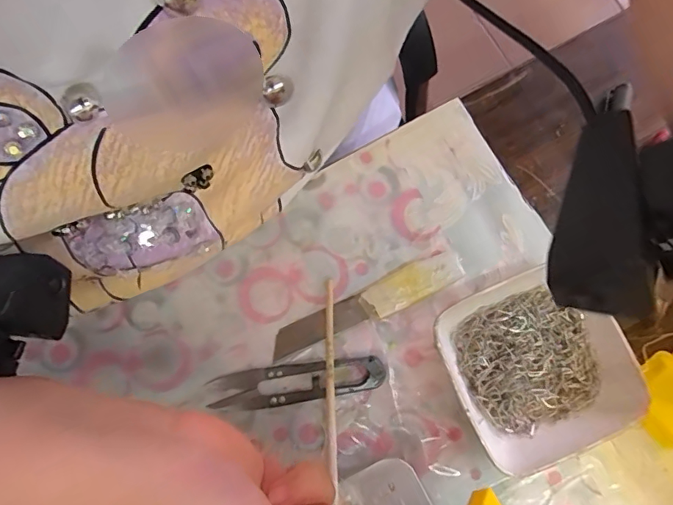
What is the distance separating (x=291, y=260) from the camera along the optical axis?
0.979 feet

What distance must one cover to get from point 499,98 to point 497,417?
0.664 ft

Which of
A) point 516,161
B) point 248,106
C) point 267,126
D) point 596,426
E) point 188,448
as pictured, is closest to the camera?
point 188,448

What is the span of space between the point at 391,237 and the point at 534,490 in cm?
16.6

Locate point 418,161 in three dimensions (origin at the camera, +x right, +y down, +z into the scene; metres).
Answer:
(0.053, -0.059, 0.310)

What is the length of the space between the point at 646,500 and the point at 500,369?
0.368 ft

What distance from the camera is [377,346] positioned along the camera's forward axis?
28.9 cm

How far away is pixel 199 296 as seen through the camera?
0.293 m

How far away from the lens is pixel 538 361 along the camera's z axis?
0.892 feet

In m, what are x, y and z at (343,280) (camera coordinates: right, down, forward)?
(0.004, 0.017, 0.300)

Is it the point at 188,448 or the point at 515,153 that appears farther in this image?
the point at 515,153

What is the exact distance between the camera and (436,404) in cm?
28.2

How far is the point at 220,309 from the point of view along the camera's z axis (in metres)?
0.294

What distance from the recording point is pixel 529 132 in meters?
0.317

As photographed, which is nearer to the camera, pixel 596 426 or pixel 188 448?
pixel 188 448

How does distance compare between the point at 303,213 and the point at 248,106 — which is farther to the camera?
the point at 303,213

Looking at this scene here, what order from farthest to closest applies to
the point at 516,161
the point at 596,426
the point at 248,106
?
the point at 516,161 → the point at 596,426 → the point at 248,106

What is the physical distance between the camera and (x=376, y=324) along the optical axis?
29.1cm

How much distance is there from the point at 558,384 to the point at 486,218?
0.107m

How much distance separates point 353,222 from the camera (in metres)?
0.304

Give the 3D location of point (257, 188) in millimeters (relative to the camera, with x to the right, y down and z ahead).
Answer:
(-37, -30, 227)

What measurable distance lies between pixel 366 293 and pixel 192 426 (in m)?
0.138

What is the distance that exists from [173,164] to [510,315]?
199 mm
